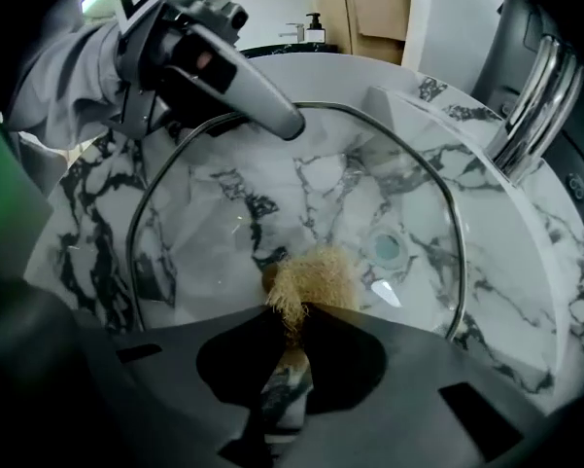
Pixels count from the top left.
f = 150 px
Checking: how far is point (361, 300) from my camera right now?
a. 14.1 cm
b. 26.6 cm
a.
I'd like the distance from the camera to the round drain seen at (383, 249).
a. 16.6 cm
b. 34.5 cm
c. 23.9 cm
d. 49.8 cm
a.
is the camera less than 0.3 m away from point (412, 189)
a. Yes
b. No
a.
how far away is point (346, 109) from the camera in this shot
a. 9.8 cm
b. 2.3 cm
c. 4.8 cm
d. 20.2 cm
a.
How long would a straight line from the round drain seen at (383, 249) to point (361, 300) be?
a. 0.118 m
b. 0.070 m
b.
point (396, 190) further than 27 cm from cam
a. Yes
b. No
b.
